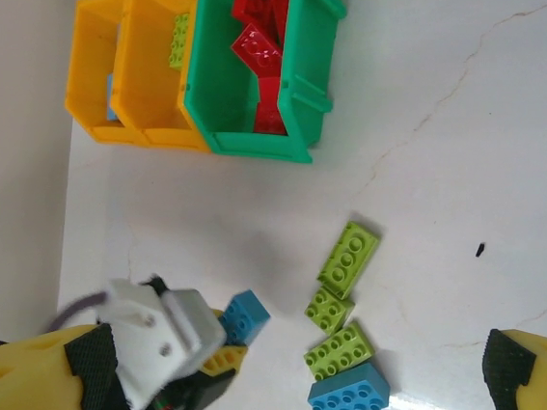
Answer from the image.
- How wide is the small lime brick near (327,311), for grasping purposes? In cm, please. Answer in a sentence.
- The small lime brick near (327,311) is roughly 3.4 cm across.
- please estimate depth for the blue lego near (357,392)
In cm, please. Answer in a sentence.
- The depth of the blue lego near (357,392) is 30.7 cm.
